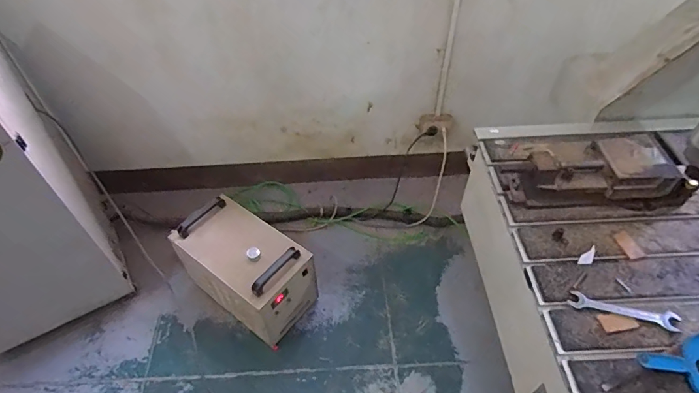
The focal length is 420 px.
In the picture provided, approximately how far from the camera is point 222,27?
163.8 centimetres

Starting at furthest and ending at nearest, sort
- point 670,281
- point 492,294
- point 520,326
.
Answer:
point 492,294, point 520,326, point 670,281

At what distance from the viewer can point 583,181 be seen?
0.97 metres

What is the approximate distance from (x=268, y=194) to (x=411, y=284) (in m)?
0.80

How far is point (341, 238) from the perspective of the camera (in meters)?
1.89

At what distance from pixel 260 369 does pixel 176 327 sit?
1.262 feet

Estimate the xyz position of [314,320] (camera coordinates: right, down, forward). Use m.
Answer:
(-0.137, 0.482, 1.614)

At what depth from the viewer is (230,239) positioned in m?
1.49

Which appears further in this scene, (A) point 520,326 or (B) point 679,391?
(A) point 520,326

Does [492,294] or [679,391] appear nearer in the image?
[679,391]

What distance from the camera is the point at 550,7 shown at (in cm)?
151.7

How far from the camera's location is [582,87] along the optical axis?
132.2 cm

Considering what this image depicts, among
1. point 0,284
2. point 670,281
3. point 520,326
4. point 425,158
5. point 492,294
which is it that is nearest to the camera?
point 670,281

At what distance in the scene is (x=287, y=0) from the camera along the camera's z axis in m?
1.54

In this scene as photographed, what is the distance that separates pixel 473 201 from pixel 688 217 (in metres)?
0.48

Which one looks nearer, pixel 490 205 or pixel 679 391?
pixel 679 391

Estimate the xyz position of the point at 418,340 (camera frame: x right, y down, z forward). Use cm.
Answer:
(25.6, 54.0, 157.5)

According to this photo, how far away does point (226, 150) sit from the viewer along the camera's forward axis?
2.02 metres

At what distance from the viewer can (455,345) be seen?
1.55 metres

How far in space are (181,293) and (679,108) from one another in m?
1.76

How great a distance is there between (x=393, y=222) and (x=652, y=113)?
1011 mm

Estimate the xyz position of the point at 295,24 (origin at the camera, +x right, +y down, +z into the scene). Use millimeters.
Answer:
(-207, -653, 1610)

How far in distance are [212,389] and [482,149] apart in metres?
1.21
